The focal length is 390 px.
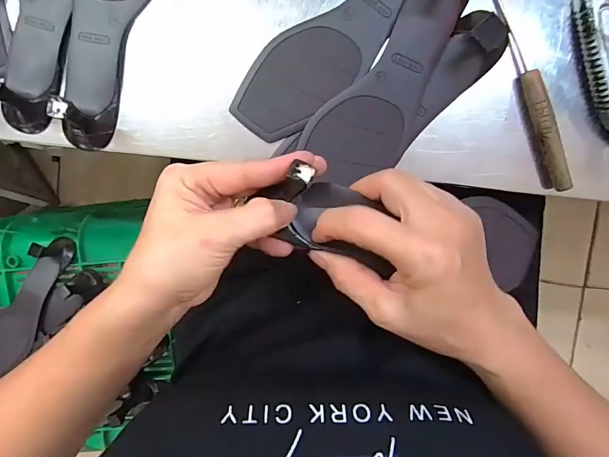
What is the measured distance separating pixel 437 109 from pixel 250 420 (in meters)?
0.272

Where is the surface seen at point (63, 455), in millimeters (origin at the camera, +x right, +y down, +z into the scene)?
(-158, 148, 263)

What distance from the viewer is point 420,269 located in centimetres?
20.7

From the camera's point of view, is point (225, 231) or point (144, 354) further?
point (144, 354)

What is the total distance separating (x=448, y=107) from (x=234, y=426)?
287mm

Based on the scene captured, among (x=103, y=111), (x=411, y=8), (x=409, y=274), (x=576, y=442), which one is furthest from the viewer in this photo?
(x=103, y=111)

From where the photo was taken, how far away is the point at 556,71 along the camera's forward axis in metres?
0.320

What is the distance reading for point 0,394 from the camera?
0.257 metres

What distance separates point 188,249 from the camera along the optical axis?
0.218m

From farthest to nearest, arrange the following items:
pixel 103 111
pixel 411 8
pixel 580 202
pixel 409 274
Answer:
pixel 580 202 → pixel 103 111 → pixel 411 8 → pixel 409 274

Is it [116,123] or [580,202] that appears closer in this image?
[116,123]

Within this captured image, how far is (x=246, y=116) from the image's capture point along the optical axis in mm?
334

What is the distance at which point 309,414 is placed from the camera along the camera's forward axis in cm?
20.4

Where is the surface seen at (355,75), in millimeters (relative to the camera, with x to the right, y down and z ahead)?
(43, -130, 318)

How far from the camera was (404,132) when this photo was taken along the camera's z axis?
0.324 meters

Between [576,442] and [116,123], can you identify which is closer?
[576,442]

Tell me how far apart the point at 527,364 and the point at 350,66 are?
253mm

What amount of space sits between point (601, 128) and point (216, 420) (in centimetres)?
36.8

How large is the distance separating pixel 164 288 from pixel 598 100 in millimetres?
362

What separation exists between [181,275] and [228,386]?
66 millimetres

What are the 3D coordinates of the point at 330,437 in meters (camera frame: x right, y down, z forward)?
(0.013, 0.102, 0.197)

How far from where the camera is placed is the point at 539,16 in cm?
31.2

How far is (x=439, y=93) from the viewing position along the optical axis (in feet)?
1.048
